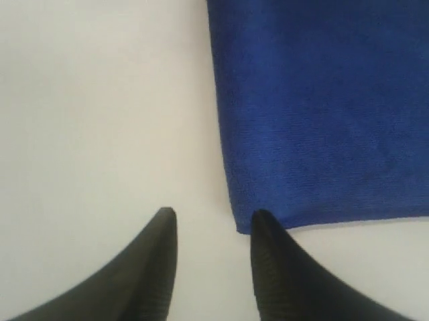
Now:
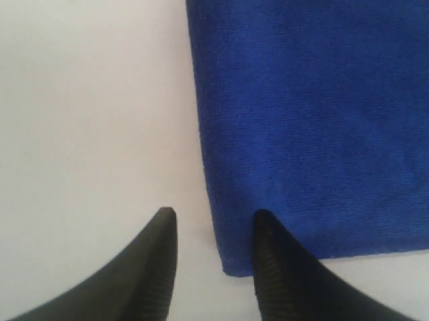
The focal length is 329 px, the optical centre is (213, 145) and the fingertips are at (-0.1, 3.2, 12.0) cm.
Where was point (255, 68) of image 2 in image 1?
[263, 74]
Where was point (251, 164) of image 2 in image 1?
[259, 148]
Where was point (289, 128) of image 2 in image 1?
[288, 121]
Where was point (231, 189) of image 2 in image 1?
[244, 167]
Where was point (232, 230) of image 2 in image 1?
[243, 197]
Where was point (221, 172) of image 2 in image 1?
[236, 154]
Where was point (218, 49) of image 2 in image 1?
[234, 60]
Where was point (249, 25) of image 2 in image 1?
[259, 39]
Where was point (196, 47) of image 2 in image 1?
[217, 57]
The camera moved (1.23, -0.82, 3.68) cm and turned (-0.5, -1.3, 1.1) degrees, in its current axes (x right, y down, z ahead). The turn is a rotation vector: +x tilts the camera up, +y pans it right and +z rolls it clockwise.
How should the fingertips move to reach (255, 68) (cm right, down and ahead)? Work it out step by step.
In image 1: (263, 74)
Lens distortion: small
Without the rotation = (263, 74) rotated by (0.5, 1.3, -1.1) degrees = (269, 70)
Disparity in x = 269 - 255 = 14 px
Pixels from centre = 269 - 213 = 56 px
Depth = (focal length * move right - pixels from centre * move ahead) / disparity = (329 * 1.23 - 56 * 3.68) / 14 = (404.67 - 206.08) / 14 = 198.59 / 14 = 14.2 cm
Right of the camera = (x - centre x) * depth / focal length = (255 - 213) * 14.2 / 329 = 1.8 cm
Down from the camera = (y - centre y) * depth / focal length = (68 - 145) * 14.2 / 329 = -3.3 cm
Offset = (right, down, depth) - fingertips = (1.8, -3.3, 14.2) - (-0.1, 3.2, 12.0) = (1.9, -6.5, 2.2) cm
If I closed now, would that point be between the fingertips? no
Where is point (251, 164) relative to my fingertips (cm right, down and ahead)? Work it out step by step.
In image 1: (259, 148)
Lens distortion: small
Without the rotation = (259, 148) rotated by (0.5, 1.3, -1.1) degrees = (267, 144)
Disparity in y = 144 - 164 = -20 px
Pixels from centre = 144 - 145 = -1 px
Depth = (focal length * move down - pixels from centre * move ahead) / disparity = (329 * (-0.82) - (-1) * 3.68) / (-20) = (-269.78 - (-3.68)) / (-20) = -266.1 / (-20) = 13.3 cm
Right of the camera = (x - centre x) * depth / focal length = (251 - 213) * 13.3 / 329 = 1.5 cm
Down from the camera = (y - centre y) * depth / focal length = (164 - 145) * 13.3 / 329 = 0.8 cm
Offset = (right, down, depth) - fingertips = (1.5, 0.8, 13.3) - (-0.1, 3.2, 12.0) = (1.6, -2.4, 1.3) cm
If I closed now, would that point be between the fingertips? no
